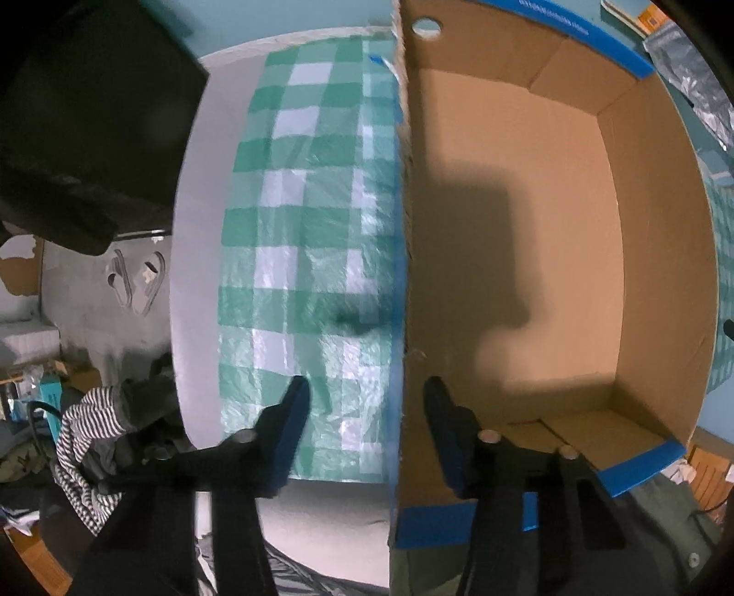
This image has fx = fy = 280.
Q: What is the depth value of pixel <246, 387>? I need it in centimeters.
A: 19.6 cm
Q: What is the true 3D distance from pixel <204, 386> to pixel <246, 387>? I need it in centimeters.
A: 4.2 cm
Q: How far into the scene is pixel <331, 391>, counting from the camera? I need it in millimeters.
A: 193 mm
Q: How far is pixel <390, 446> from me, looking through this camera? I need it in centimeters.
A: 19.3 cm
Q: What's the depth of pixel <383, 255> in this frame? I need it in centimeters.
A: 18.7 cm
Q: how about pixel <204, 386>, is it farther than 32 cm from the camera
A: no
